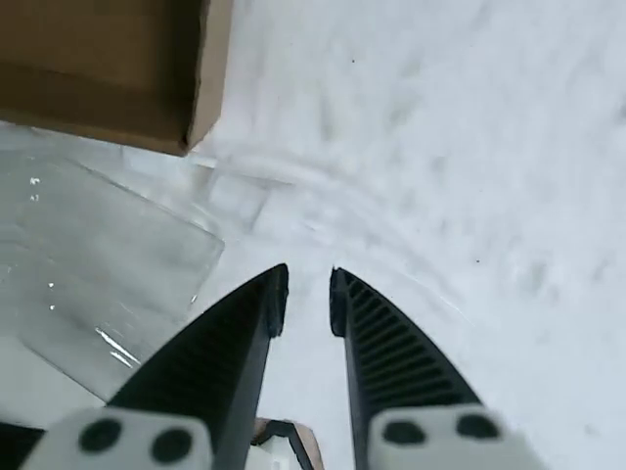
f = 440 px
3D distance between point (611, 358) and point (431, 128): 6 in
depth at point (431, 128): 7 in
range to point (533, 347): 9 in
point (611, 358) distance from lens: 9 in
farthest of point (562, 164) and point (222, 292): point (222, 292)
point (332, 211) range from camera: 8 in
